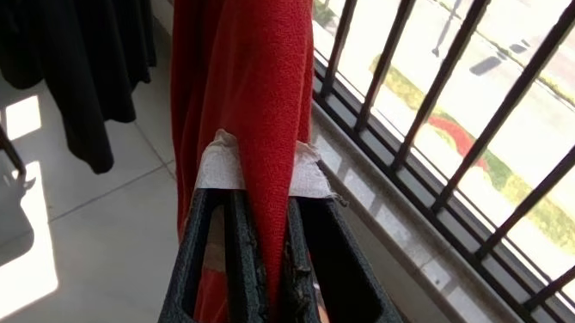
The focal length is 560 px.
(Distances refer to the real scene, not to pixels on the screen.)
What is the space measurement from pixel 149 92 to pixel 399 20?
969mm

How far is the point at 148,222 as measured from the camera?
1511 millimetres

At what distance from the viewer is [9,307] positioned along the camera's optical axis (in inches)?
51.60

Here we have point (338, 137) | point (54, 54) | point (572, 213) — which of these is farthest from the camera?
point (338, 137)

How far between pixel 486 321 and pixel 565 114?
444mm

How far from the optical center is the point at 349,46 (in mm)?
1291

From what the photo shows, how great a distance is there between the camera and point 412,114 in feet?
4.00

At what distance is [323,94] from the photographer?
4.529 ft

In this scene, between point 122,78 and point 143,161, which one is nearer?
point 122,78

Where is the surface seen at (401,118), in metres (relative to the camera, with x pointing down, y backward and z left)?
(-0.092, -1.253, -0.242)

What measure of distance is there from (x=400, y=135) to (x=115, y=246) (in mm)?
787

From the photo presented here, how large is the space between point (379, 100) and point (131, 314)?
2.588 feet

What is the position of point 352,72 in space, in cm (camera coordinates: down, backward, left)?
(-20.5, -132.2, -14.5)

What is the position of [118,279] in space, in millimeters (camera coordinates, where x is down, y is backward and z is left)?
(308, -1394, 442)

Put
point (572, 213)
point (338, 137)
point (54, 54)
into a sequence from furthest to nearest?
point (338, 137) → point (572, 213) → point (54, 54)

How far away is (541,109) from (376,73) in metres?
0.35

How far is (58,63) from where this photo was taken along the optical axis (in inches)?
29.99

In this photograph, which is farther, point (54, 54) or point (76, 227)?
point (76, 227)

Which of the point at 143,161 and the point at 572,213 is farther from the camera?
the point at 143,161

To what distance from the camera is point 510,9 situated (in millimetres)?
929

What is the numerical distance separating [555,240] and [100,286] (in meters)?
1.03

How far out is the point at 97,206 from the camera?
1.52 metres

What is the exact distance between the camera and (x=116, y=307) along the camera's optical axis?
1.35m
